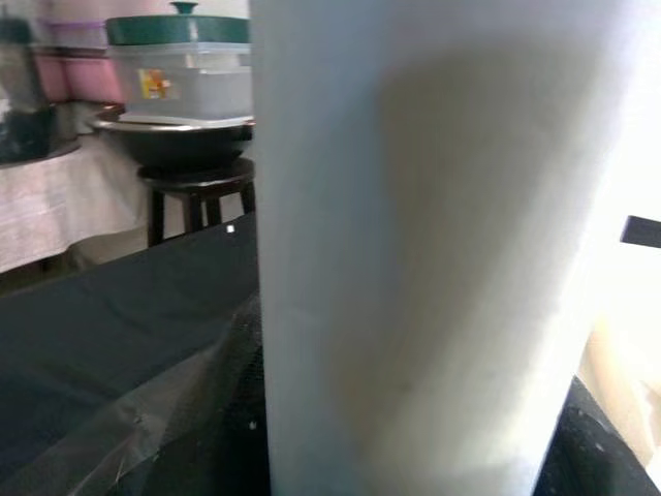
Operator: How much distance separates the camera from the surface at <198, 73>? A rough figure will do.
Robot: 852 millimeters
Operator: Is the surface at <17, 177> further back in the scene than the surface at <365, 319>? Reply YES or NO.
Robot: YES
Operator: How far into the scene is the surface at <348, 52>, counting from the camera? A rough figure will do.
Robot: 44 millimeters
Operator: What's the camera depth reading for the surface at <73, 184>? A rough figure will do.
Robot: 839 millimeters
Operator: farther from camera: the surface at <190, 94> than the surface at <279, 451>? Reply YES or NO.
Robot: YES
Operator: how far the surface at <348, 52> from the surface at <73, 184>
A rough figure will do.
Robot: 955 millimeters
